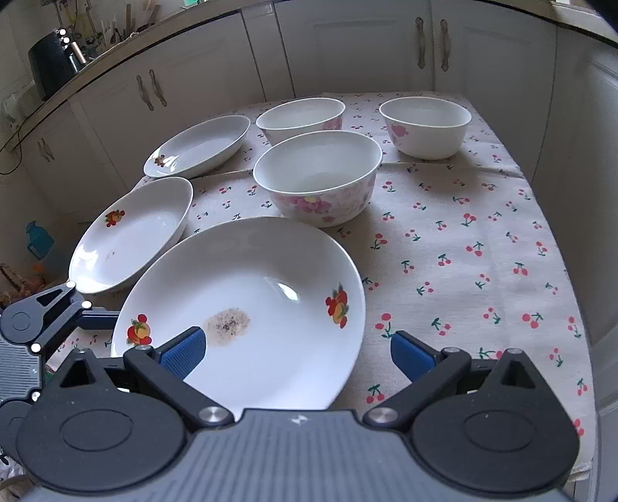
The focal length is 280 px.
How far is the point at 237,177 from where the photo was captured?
344mm

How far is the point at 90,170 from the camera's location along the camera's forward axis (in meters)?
1.02

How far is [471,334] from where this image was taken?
15.9cm

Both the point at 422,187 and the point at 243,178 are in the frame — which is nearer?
the point at 422,187

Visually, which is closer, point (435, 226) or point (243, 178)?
point (435, 226)

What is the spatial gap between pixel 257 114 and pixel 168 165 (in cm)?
19.8

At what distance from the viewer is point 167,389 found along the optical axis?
0.210ft

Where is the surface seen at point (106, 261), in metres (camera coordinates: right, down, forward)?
(-0.237, -0.004, 0.297)

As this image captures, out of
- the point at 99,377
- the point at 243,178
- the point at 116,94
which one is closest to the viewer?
the point at 99,377

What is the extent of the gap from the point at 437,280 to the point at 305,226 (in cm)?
10.5

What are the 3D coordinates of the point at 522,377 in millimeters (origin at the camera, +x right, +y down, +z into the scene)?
(72, 36, 67)

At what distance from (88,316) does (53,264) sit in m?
1.53

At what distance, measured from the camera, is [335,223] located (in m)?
0.23

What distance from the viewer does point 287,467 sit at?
1.71 inches

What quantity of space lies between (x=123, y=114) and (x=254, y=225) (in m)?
0.97

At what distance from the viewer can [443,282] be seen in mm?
190

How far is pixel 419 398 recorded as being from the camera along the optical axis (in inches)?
2.52

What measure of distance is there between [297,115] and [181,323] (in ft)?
1.01

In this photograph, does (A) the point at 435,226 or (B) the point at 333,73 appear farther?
(B) the point at 333,73

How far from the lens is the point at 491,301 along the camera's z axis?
0.17 metres

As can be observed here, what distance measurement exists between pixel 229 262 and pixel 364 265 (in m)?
0.11

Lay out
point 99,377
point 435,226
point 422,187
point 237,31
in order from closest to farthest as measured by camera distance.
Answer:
1. point 99,377
2. point 435,226
3. point 422,187
4. point 237,31

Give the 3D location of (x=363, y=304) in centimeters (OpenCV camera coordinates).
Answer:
(3.5, 2.1, 15.4)
